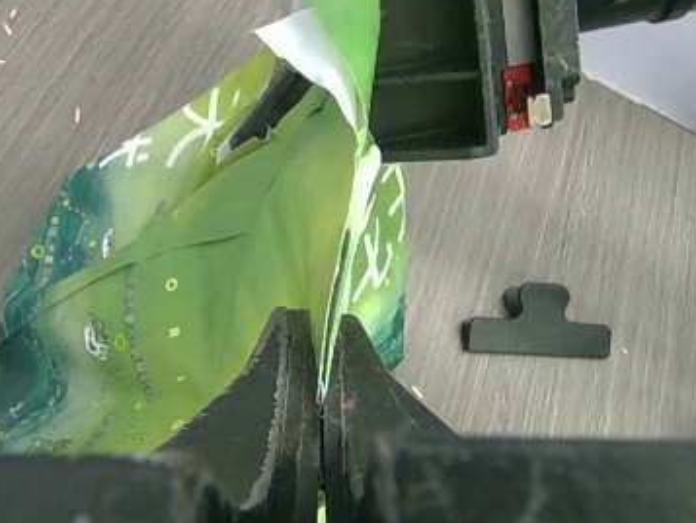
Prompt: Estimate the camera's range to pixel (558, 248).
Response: 0.519 meters

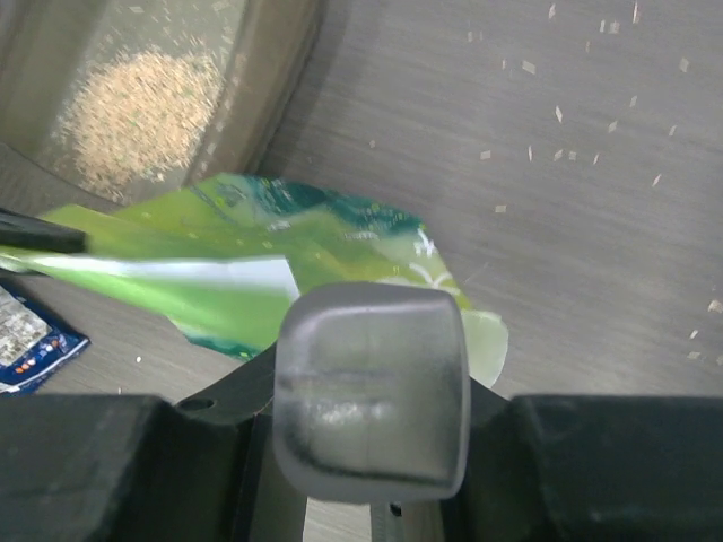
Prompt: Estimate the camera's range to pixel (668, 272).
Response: 0.386 meters

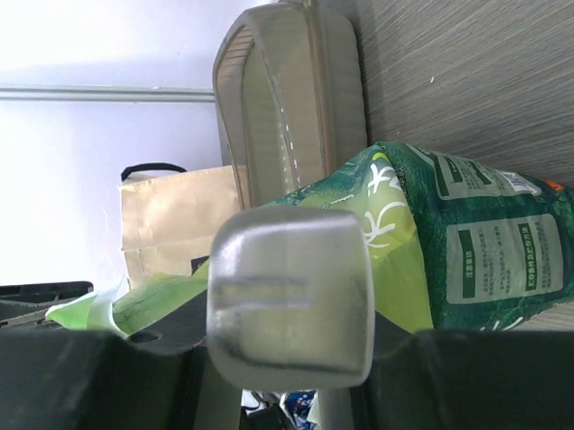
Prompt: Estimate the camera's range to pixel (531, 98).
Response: 0.253 meters

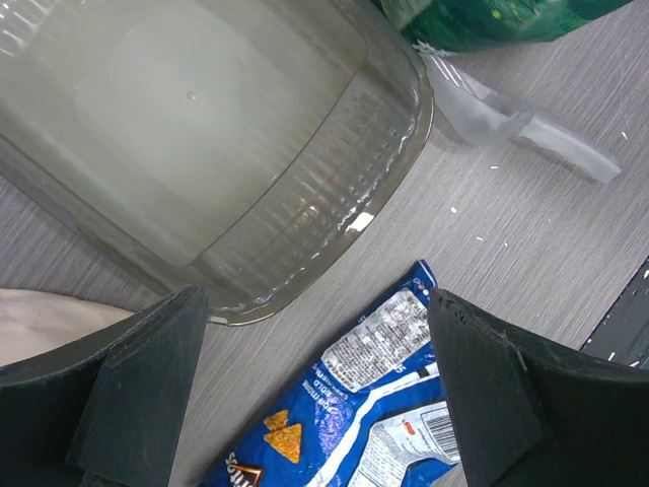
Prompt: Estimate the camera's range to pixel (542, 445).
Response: 0.073 meters

